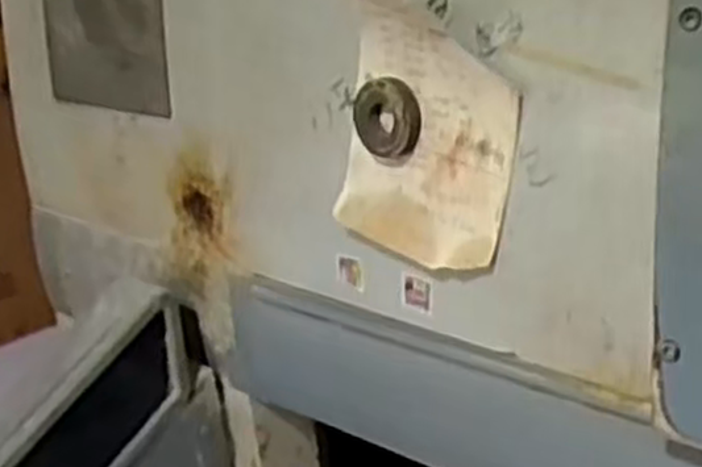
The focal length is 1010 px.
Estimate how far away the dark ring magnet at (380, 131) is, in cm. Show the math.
Edges: (387, 76), (387, 161)
Actual size ≈ 5.2 cm
Size in the image = 161 - 76 = 85 px
Depth = focal length · actual size / size in the image = 1010 · 5.2 / 85 = 61.8 cm
